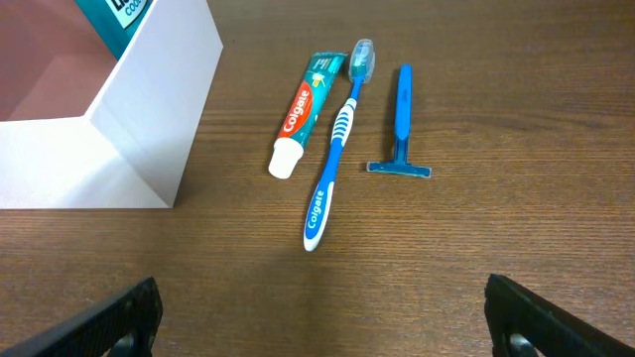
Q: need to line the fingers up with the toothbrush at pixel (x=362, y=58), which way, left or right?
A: Right
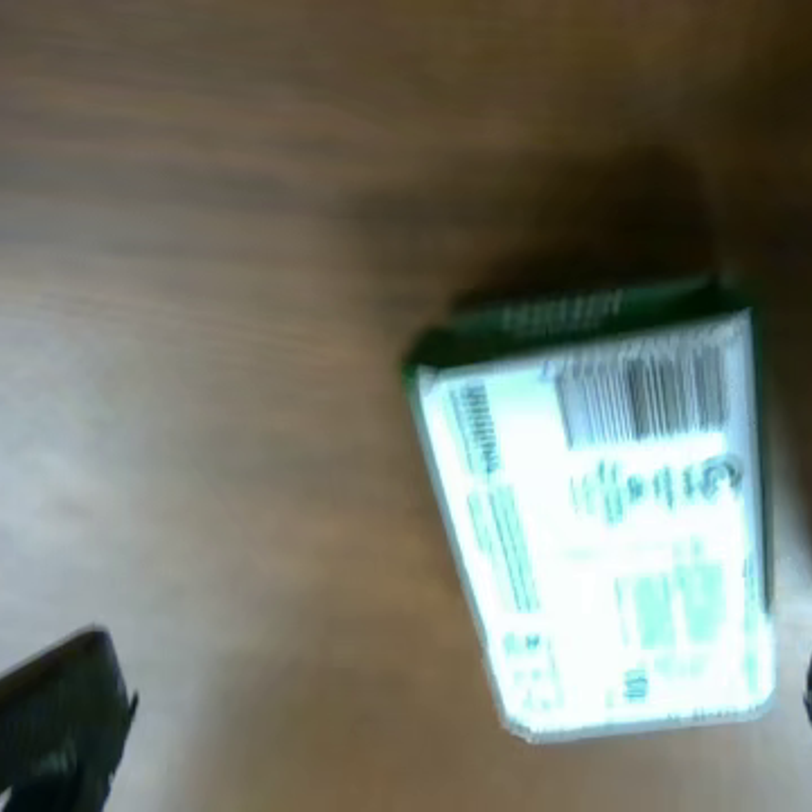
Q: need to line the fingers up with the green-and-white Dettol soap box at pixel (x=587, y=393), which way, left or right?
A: Right
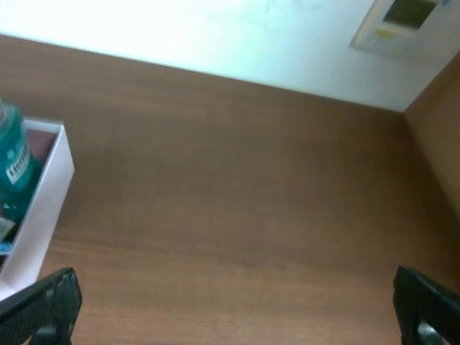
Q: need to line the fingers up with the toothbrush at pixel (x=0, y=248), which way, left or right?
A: Left
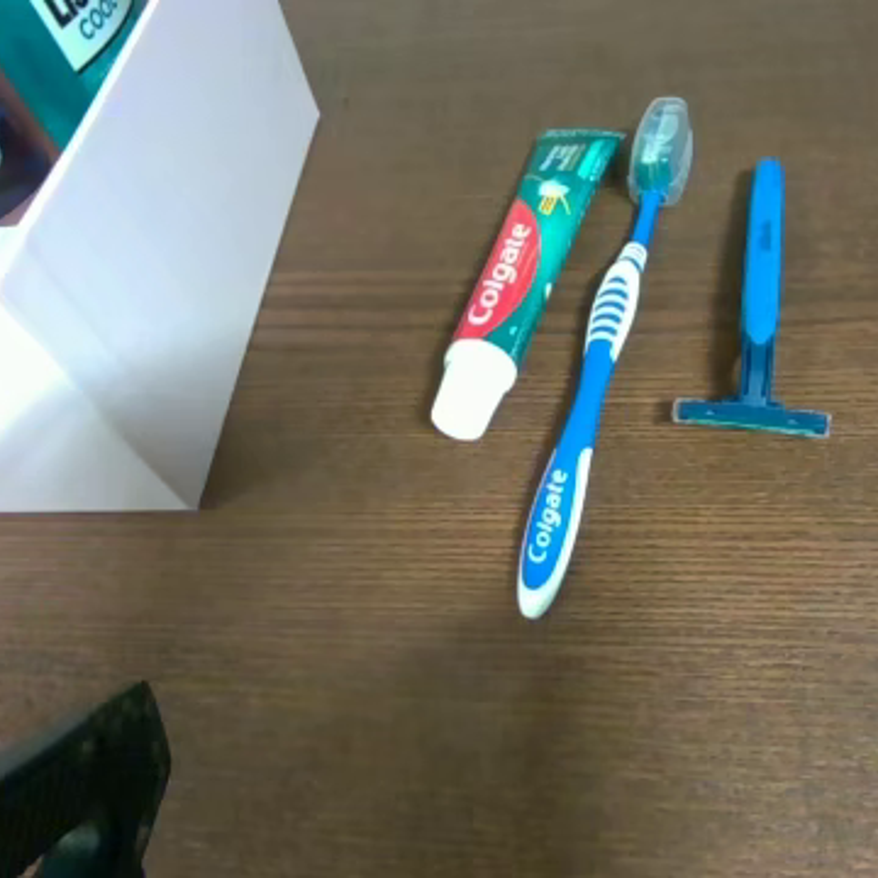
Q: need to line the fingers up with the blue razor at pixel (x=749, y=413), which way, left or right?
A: Right
